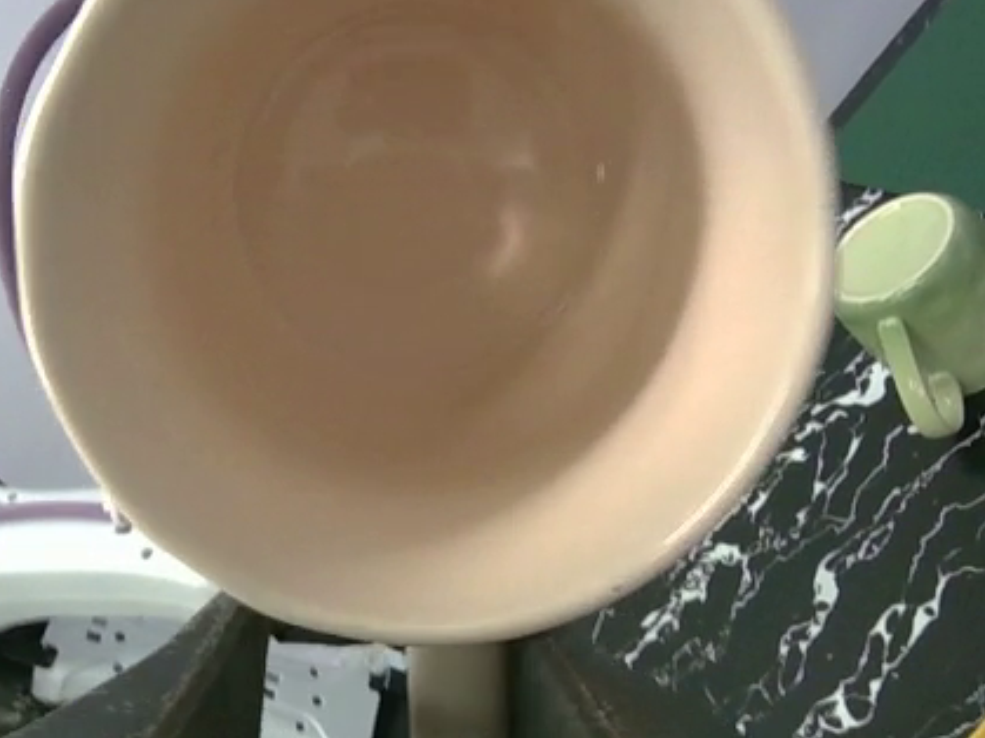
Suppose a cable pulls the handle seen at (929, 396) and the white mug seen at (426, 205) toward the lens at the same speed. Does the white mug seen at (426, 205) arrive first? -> yes
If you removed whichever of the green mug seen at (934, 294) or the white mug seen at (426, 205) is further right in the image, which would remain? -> the white mug
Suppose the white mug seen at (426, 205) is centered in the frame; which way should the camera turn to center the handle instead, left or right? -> right
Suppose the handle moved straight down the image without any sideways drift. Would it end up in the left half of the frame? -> no
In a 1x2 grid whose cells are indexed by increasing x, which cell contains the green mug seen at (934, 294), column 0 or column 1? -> column 1
